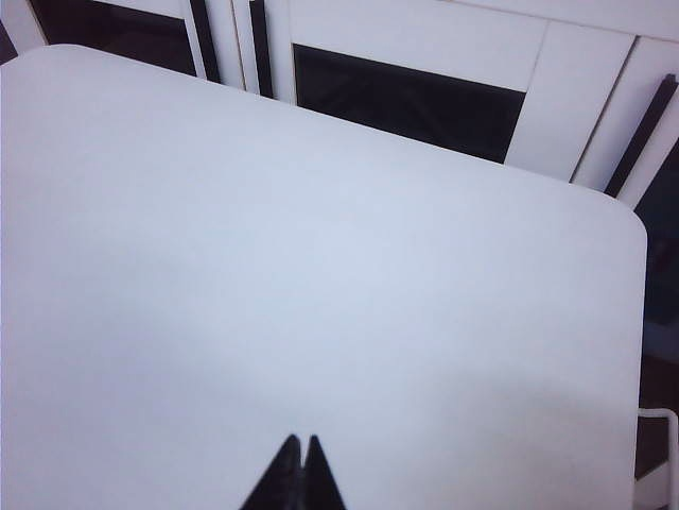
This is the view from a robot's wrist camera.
### Tell me how far into the scene the point at 633,346 sits, measured from the camera.
34.0cm

### Please tell me the depth of the point at 69,294 as seen from the camera.
36.0cm

### From where this photo was taken, how far away is the point at 653,261?
57.8cm

